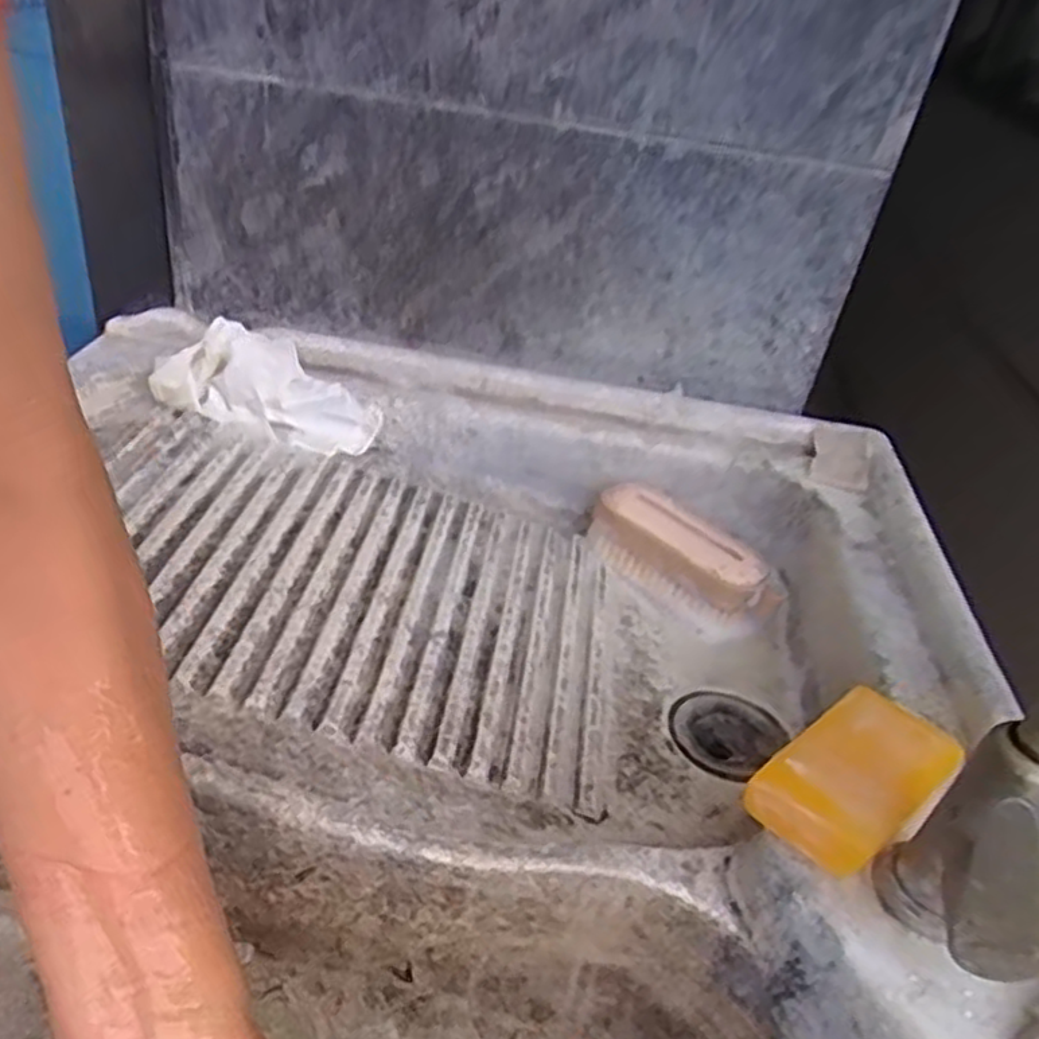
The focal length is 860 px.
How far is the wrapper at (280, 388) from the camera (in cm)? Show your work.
Opposite edges: (157, 363), (379, 435)
Actual size ~ 16.4 cm
Size in pixels = sqrt((379 - 157)**2 + (435 - 363)**2) = 233 px
Distance from the camera = focal length * actual size / size in pixels = 860 * 16.4 / 233 = 60.5 cm
